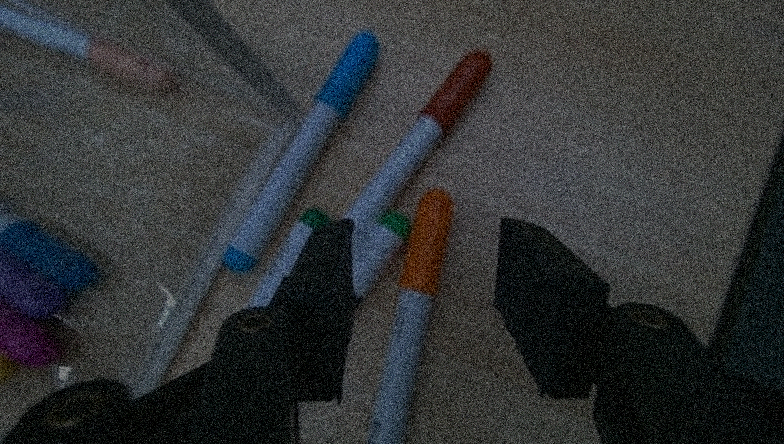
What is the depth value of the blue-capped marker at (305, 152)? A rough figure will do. 192 mm
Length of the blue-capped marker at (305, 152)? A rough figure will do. 133 mm
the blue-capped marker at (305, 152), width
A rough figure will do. 14 mm
